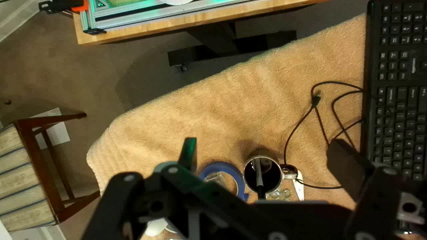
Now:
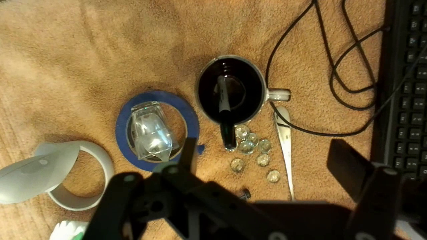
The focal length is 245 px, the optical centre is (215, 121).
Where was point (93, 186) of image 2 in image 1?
hidden
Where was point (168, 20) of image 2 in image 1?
[222, 121]
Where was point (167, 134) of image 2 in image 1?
hidden
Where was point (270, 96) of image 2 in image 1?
[285, 177]
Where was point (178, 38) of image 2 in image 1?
[228, 130]
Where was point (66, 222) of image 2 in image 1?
out of view
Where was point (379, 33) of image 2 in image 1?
[358, 124]
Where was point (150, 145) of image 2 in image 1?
hidden
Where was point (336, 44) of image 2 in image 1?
[329, 130]
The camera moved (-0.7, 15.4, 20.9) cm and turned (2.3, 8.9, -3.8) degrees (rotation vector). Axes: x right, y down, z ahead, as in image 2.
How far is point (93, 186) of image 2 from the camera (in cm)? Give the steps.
In image 1: hidden, so can't triangulate
Depth by eye ≈ 35.3 cm
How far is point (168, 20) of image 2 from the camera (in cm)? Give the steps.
In image 1: (222, 121)
Lens distortion: small
Corrected for the turn = (222, 121) rotated by (-2.3, -8.9, 3.8) degrees = (183, 130)
Parallax in y = 130 − 20 = 110 px
Pixels from centre = 130 − 121 = 9 px
Depth = (focal length × move down − pixels from centre × move ahead) ÷ parallax = (245 × 15.4 − 9 × 20.9) ÷ 110 = (3773 − 188.1) ÷ 110 = 3584.9 ÷ 110 = 32.6 cm
